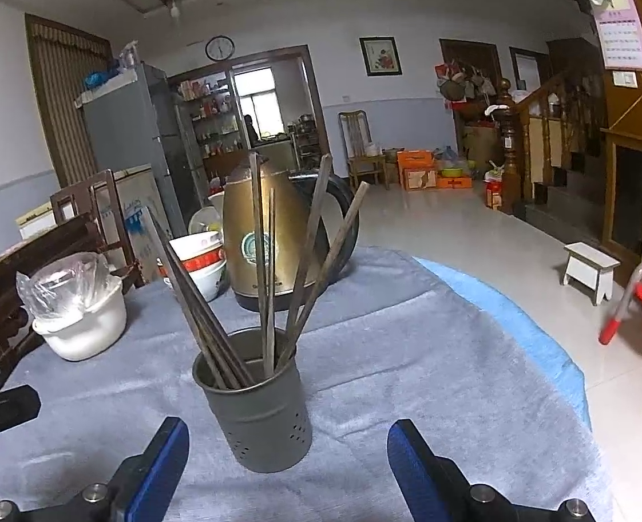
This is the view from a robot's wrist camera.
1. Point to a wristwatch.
not in frame
